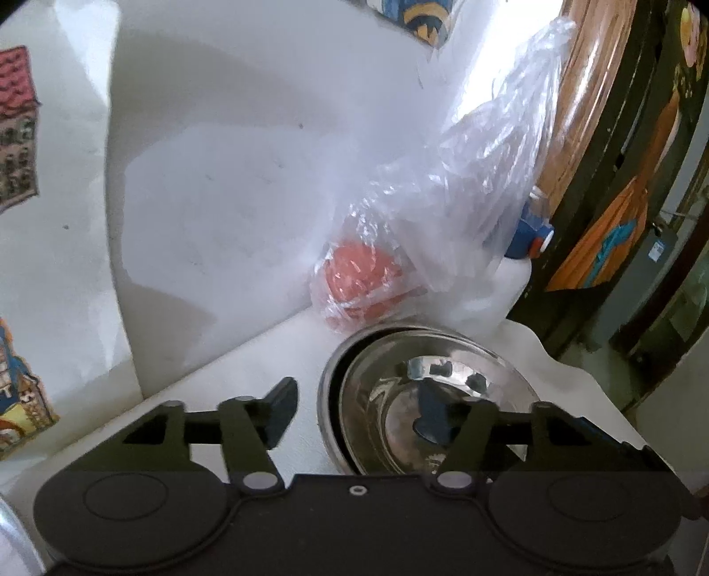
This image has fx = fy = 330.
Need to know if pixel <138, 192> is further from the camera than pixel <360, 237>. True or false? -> false
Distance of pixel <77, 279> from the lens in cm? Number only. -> 10.8
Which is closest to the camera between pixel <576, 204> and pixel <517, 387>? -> pixel <517, 387>
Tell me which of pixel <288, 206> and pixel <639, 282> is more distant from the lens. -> pixel <639, 282>
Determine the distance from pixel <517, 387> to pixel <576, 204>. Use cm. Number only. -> 45.2
